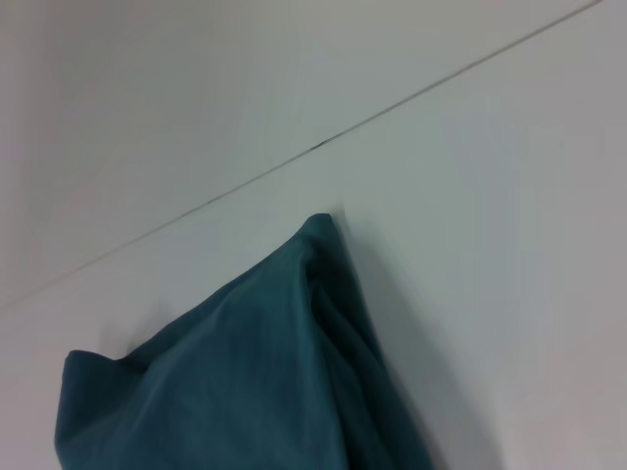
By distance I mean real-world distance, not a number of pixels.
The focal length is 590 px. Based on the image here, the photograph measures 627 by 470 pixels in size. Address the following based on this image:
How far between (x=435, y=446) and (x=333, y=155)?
19.3 centimetres

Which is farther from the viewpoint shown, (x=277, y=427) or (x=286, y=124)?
(x=286, y=124)

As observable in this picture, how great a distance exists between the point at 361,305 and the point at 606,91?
0.165m

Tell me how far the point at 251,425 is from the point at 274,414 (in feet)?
0.050

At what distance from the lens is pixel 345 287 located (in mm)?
337

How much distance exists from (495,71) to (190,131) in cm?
27.6

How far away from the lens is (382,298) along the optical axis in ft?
1.090

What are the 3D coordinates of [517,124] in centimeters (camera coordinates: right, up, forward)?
(10.4, 5.9, 31.3)

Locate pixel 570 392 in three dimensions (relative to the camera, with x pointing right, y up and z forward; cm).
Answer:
(10.8, -6.7, 25.7)

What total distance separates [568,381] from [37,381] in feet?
1.544

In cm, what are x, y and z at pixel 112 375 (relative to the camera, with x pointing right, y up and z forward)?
(-13.7, -9.2, 39.5)

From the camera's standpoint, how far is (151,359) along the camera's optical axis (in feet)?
1.344

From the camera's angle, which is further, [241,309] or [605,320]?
[241,309]

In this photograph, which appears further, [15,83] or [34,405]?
[15,83]

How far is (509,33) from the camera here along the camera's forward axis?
1.097 feet

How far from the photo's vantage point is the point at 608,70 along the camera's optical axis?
291 millimetres

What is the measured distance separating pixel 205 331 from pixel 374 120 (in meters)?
0.167

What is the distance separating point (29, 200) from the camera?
681mm

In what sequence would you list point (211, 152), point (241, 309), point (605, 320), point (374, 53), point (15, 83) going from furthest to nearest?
1. point (15, 83)
2. point (211, 152)
3. point (374, 53)
4. point (241, 309)
5. point (605, 320)

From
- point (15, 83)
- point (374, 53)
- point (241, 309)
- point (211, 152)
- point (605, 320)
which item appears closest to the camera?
point (605, 320)

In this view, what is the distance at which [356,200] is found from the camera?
0.367 metres

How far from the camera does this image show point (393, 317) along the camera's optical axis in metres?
0.324

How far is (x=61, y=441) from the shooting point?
0.357 metres
